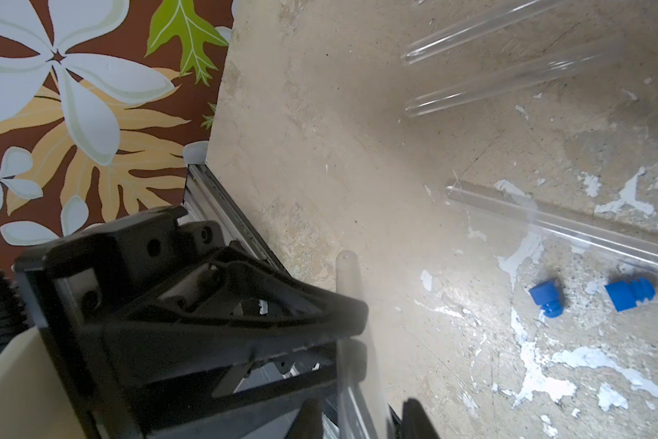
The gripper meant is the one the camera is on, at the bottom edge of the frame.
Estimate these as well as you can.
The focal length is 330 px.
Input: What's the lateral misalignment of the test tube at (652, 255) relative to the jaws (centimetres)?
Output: Maybe 16.9 cm right.
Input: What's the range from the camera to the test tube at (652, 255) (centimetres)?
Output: Close to 18.8 cm.
